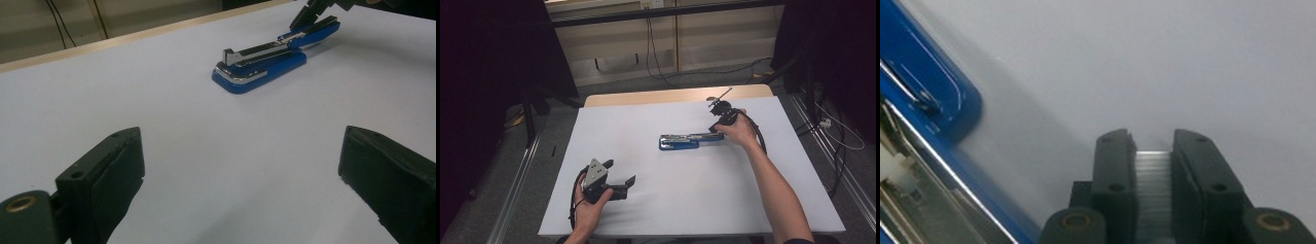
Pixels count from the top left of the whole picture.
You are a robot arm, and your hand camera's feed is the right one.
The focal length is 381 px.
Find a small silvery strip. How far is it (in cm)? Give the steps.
Pixel: (1152, 191)
Edges: (1152, 151), (1155, 237)
Size in the image = sqrt((1155 - 1152)**2 + (237 - 151)**2) = 86 px
True size ~ 2.2 cm
Depth = focal length * true size / size in the image = 381 * 2.2 / 86 = 9.7 cm
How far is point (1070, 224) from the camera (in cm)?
6.5
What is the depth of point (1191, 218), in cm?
7.5
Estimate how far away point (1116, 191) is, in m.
0.072
